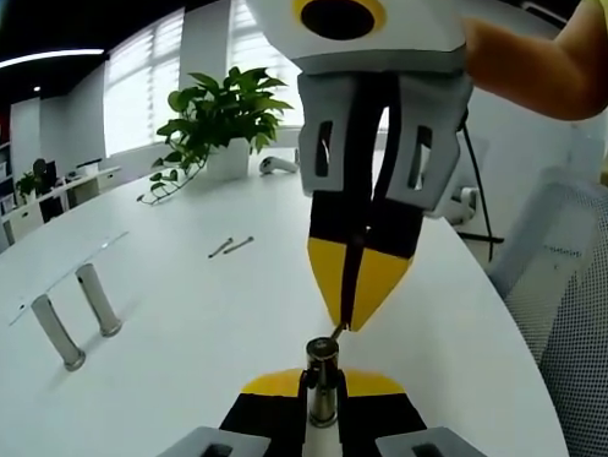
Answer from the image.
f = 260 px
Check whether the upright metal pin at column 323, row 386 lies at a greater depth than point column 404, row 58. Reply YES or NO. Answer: YES
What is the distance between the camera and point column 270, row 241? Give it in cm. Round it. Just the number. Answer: 34
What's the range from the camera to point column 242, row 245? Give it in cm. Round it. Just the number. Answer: 33
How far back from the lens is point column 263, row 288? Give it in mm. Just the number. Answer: 243
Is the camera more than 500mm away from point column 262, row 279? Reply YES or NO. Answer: NO
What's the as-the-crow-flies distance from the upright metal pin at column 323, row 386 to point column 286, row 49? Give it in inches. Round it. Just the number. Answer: 6
